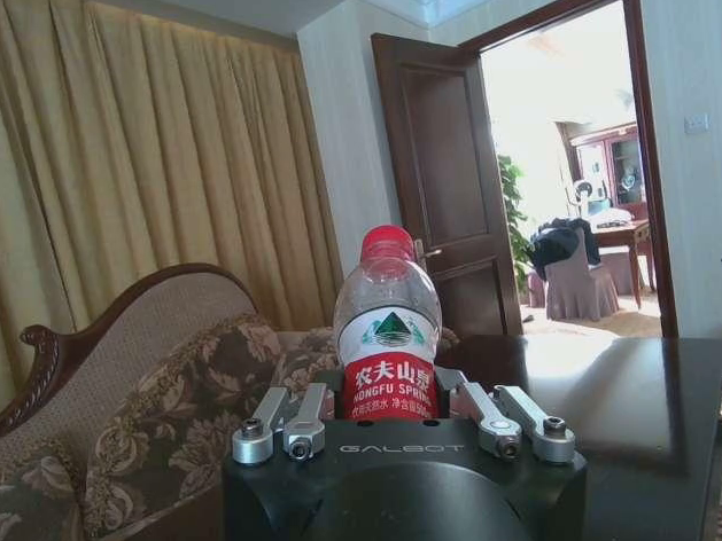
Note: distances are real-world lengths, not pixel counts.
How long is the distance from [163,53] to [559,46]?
211.1 centimetres

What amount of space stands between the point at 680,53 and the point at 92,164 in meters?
2.686

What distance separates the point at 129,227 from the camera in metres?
2.146

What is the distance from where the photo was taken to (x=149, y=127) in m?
2.264

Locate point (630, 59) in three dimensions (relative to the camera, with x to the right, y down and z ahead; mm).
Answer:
(1273, -1000, 2116)

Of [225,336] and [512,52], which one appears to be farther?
[512,52]

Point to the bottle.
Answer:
(388, 332)

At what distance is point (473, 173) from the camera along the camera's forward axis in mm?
2568

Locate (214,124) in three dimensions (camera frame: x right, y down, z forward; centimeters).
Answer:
(-82.0, -81.8, 253.5)

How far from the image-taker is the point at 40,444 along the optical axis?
4.174 ft

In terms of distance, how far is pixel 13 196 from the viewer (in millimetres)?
1769

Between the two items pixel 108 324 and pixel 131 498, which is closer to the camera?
pixel 131 498

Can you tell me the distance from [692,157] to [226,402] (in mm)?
2229

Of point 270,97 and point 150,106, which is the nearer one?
point 150,106

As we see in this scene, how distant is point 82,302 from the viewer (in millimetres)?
1959

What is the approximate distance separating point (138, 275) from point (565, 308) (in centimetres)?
318.4

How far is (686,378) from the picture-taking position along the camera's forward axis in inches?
24.26

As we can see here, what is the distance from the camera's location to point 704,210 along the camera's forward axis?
2.027m
